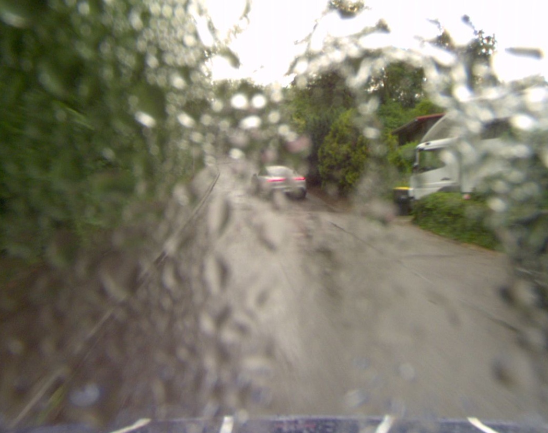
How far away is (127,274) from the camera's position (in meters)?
7.06

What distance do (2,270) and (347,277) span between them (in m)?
5.37

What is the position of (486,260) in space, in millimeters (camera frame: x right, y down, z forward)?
(4074, 818, 9845)

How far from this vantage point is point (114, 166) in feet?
39.3

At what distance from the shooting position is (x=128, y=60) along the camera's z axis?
6526 mm

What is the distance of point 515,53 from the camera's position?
81824mm

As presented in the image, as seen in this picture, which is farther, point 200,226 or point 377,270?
point 200,226

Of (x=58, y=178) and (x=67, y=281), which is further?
(x=58, y=178)

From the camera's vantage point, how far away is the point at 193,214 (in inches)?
604

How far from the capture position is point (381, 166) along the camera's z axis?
1931 centimetres

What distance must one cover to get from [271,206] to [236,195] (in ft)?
27.3

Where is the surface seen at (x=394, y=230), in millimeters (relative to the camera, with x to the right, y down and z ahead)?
(3756, 403, 15767)

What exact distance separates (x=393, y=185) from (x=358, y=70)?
48969 millimetres

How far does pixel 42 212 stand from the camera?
654 cm

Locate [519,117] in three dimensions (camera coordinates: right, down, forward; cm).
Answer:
(625, -259, 1279)

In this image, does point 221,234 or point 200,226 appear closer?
point 221,234

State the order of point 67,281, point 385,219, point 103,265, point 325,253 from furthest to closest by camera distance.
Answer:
point 385,219
point 325,253
point 103,265
point 67,281

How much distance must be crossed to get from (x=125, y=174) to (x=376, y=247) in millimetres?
6771

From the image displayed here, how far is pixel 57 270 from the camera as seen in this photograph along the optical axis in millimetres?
7153

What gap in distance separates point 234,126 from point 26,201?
224 ft

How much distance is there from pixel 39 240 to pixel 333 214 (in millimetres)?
13756

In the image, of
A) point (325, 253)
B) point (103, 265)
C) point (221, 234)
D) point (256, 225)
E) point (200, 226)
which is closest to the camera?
point (103, 265)

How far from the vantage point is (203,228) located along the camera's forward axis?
13231 mm
